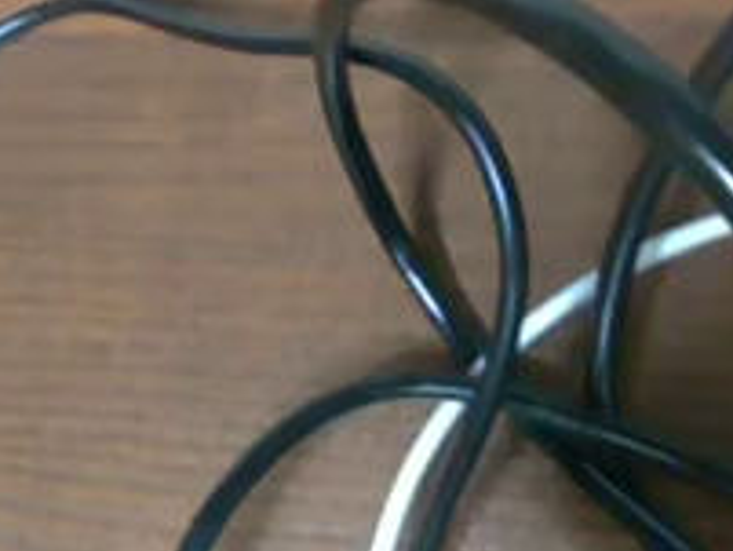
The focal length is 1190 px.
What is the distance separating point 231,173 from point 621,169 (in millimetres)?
62

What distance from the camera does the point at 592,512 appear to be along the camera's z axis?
0.165 meters

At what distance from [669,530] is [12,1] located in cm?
14.5

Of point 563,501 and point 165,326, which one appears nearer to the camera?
point 563,501

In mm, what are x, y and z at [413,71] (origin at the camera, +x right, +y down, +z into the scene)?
(7, -30, 185)

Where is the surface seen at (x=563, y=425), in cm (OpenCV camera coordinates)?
(2.8, 2.1, 16.6)

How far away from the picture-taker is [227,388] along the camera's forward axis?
0.186 metres

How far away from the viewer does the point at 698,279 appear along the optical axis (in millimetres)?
170

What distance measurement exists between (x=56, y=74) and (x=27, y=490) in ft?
0.238

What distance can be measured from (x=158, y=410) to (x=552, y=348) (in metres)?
0.063

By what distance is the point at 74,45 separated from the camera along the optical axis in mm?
210

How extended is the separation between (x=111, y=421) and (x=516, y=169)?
75mm

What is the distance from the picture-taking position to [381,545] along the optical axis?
172mm

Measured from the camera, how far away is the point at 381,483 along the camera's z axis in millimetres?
175

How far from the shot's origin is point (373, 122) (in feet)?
0.624

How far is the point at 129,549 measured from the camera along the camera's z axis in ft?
0.602

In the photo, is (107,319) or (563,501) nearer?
(563,501)

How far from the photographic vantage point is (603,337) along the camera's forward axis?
168 mm

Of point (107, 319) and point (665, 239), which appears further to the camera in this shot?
point (107, 319)

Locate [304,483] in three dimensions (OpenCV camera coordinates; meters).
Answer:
(-0.009, 0.032, 0.178)
